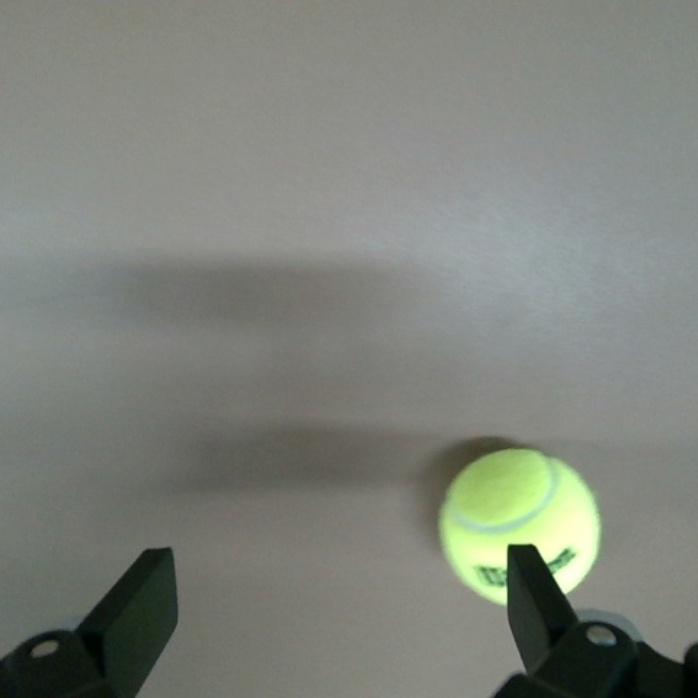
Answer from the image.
What is the remaining forward travel for the fingers to reach the yellow-green tennis ball at (515, 495)?
A. 6.8 cm
B. 13.4 cm
A
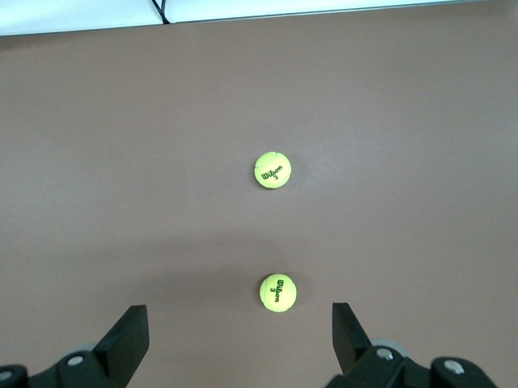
What is the remaining forward travel for the fingers to reach the yellow-green tennis ball at (278, 293)?
A. 38.2 cm
B. 11.9 cm
C. 21.3 cm
A
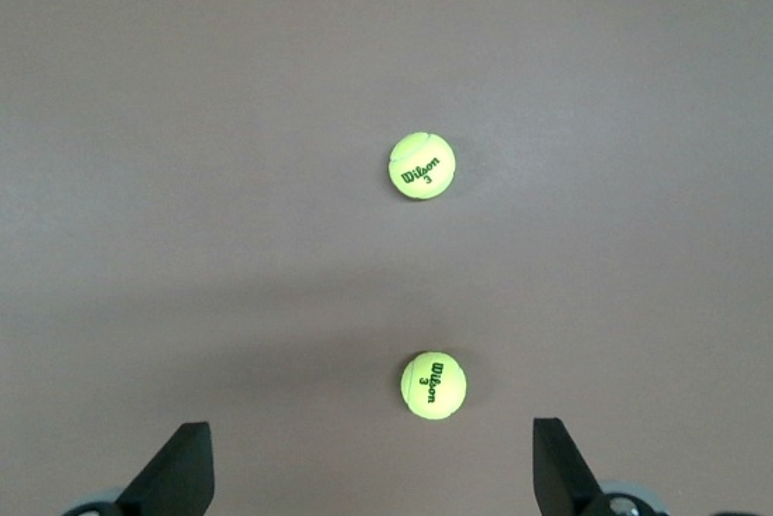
What is the remaining forward travel for the fingers to reach the yellow-green tennis ball at (423, 158)?
A. 18.1 cm
B. 38.6 cm
C. 82.2 cm
D. 8.5 cm
B
